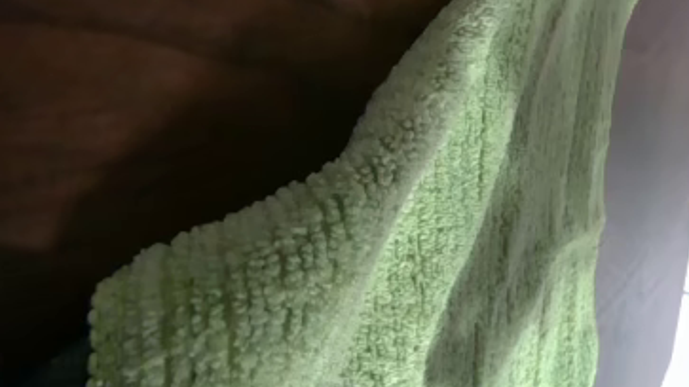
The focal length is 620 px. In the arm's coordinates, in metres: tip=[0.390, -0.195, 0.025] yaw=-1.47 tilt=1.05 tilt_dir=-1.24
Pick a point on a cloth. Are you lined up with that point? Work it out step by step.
Cloth: pixel (281, 357)
Where the gripper would land if it went straight down: (328, 307)
Offset right in the picture ≈ -0.013 m
Offset up in the picture ≈ -0.002 m
Picture right, in the arm's axes = (cos(yaw), sin(yaw)) = (cos(-1.47), sin(-1.47)) = (0.101, -0.995)
Picture up, in the arm's axes = (-sin(yaw), cos(yaw)) = (0.995, 0.101)
Move = offset right × picture right + offset up × picture up = -0.013 × (0.101, -0.995) + (-0.002) × (0.995, 0.101) = (-0.003, 0.013) m
New position = tip + move = (0.390, -0.195) + (-0.003, 0.013) = (0.387, -0.182) m
Length of the move = √((-0.003)² + 0.013²) = 0.013 m
Lined up (within 0.02 m)? 0.013 < 0.02, so yes
